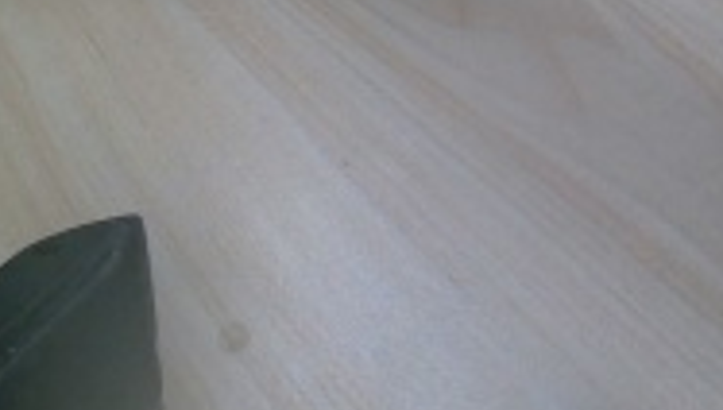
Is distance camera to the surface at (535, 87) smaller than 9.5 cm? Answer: No.
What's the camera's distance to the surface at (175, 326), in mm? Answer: 171 mm.
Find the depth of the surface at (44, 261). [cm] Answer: 8.7 cm.
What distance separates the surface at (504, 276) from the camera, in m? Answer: 0.164 m.
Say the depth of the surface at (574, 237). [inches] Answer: 6.6 in.
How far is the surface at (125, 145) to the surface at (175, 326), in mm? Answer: 51 mm.
